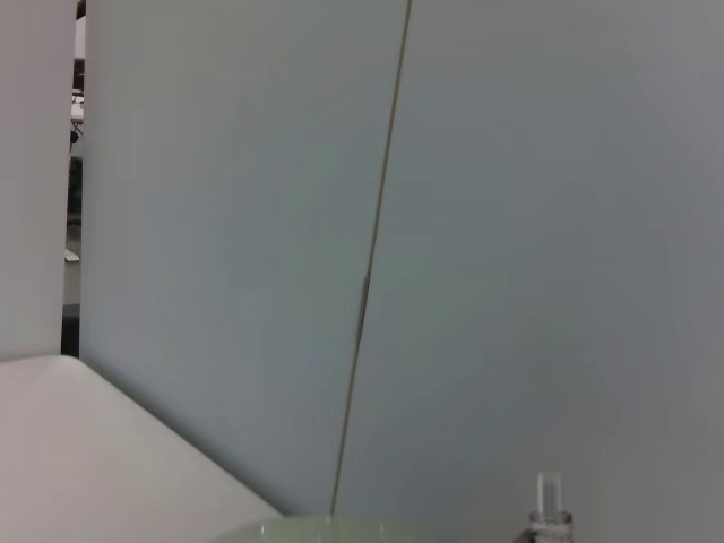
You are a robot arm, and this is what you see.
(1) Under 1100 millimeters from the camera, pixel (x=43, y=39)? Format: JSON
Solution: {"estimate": true}
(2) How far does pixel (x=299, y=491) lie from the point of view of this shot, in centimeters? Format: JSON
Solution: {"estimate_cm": 52.2}
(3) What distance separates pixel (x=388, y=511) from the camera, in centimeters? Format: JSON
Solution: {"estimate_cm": 45.9}
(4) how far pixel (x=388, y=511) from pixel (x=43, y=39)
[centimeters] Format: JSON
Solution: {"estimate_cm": 51.8}
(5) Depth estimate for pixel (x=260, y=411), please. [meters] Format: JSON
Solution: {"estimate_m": 0.545}
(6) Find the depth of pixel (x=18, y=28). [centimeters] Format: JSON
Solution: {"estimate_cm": 61.8}
